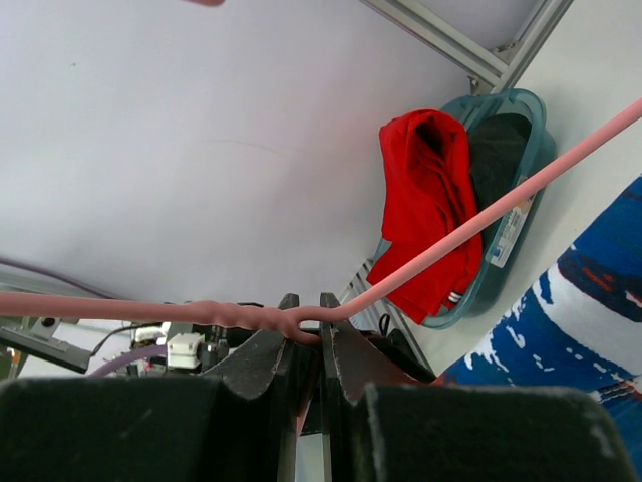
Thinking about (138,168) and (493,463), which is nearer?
(493,463)

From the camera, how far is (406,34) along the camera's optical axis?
2.124ft

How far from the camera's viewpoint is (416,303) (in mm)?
586

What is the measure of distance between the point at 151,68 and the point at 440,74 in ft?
1.600

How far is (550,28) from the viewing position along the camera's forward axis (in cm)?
63.2

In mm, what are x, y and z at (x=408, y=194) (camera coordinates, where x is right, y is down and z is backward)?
(127, -72, -568)

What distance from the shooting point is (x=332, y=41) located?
63.2 centimetres

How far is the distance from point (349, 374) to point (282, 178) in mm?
697

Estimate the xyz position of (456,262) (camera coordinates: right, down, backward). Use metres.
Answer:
(0.184, 0.025, -0.531)

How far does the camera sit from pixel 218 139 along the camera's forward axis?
68.6 centimetres

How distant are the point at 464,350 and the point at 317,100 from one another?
0.478 m

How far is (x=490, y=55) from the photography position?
64.5 centimetres

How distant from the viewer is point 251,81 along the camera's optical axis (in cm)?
64.4

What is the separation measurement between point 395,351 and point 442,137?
0.308 metres

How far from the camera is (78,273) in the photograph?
0.773 m

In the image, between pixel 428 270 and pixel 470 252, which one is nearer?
pixel 470 252

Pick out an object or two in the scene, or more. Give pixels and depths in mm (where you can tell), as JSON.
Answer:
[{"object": "hanger wire", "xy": [471, 226]}, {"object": "teal basket", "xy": [511, 233], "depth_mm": 536}]
